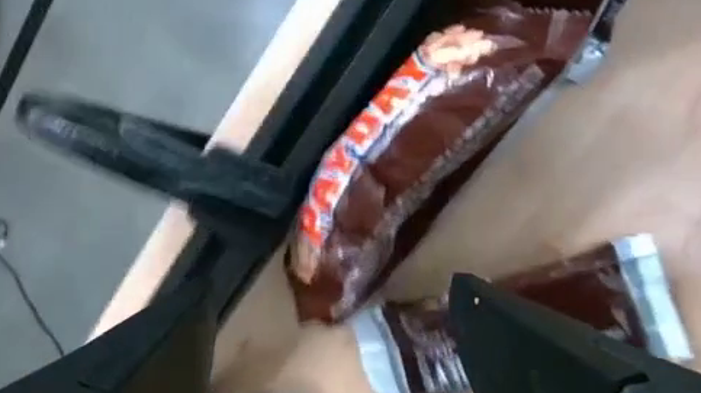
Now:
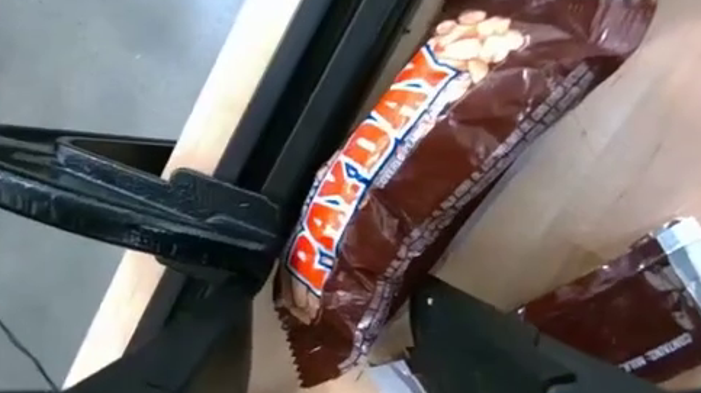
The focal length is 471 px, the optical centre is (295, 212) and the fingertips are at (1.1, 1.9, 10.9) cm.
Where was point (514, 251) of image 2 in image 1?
[494, 238]
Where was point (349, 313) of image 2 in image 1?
[340, 268]
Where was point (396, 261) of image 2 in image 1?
[383, 223]
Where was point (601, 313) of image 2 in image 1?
[556, 298]
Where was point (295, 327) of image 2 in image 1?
[299, 286]
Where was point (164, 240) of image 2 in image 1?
[201, 194]
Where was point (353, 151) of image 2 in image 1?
[353, 134]
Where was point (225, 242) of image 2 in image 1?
[247, 208]
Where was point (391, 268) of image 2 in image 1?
[378, 229]
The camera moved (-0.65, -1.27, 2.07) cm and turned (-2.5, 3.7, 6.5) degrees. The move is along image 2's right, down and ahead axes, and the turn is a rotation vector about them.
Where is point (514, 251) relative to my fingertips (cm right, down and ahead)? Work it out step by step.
Same point in image 1: (494, 238)
Lens distortion: small
Corrected for the turn = (494, 238) rotated by (2.5, -3.7, -6.5) degrees = (459, 197)
Disparity in x = 459 − 514 = -55 px
Pixels from centre = 459 − 295 = 164 px
Depth = (focal length × move right − pixels from centre × move ahead) / disparity = (471 × (-0.65) − 164 × 2.07) / (-55) = (-306.15 − 339.48) / (-55) = -645.63 / (-55) = 11.7 cm
Right of the camera = (x − centre x) × depth / focal length = (514 − 295) × 11.7 / 471 = 5.4 cm
Down from the camera = (y − centre y) × depth / focal length = (251 − 212) × 11.7 / 471 = 1.0 cm
From the fingertips = (right, down, depth) − fingertips = (5.4, 1.0, 11.7) − (1.1, 1.9, 10.9) = (4.3, -0.9, 0.8) cm
Between the fingers? maybe
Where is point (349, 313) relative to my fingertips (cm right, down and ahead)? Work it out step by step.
Same point in image 1: (340, 268)
Lens distortion: small
Corrected for the turn = (340, 268) rotated by (2.5, -3.7, -6.5) degrees = (314, 243)
Disparity in y = 243 − 313 = -70 px
Pixels from centre = 243 − 212 = 31 px
Depth = (focal length × move down − pixels from centre × move ahead) / disparity = (471 × (-1.27) − 31 × 2.07) / (-70) = (-598.17 − 64.17) / (-70) = -662.34 / (-70) = 9.5 cm
Right of the camera = (x − centre x) × depth / focal length = (349 − 295) × 9.5 / 471 = 1.1 cm
Down from the camera = (y − centre y) × depth / focal length = (313 − 212) × 9.5 / 471 = 2.0 cm
From the fingertips = (right, down, depth) − fingertips = (1.1, 2.0, 9.5) − (1.1, 1.9, 10.9) = (0.0, 0.1, -1.4) cm
Between the fingers? yes
